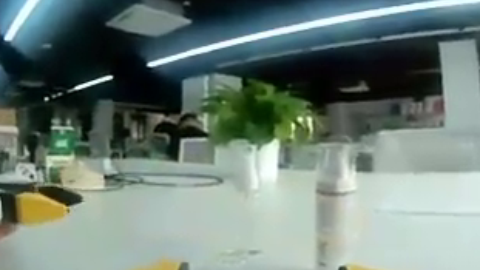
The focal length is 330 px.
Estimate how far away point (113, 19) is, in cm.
384.7
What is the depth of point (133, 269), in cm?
26.8
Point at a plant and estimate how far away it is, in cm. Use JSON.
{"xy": [255, 113], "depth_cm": 96.4}
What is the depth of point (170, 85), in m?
5.433
